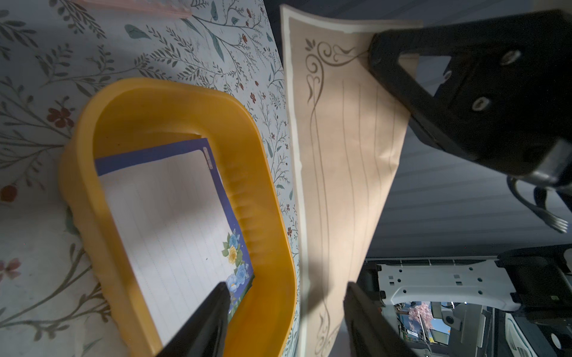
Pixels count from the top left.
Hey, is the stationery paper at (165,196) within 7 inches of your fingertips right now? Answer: Yes.
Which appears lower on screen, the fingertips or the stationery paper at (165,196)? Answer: The fingertips.
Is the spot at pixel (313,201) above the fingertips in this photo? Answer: Yes.
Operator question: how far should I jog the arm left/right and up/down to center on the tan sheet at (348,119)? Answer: 1.3 inches to the right, 2.6 inches up.
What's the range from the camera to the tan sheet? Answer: 4.2 inches.
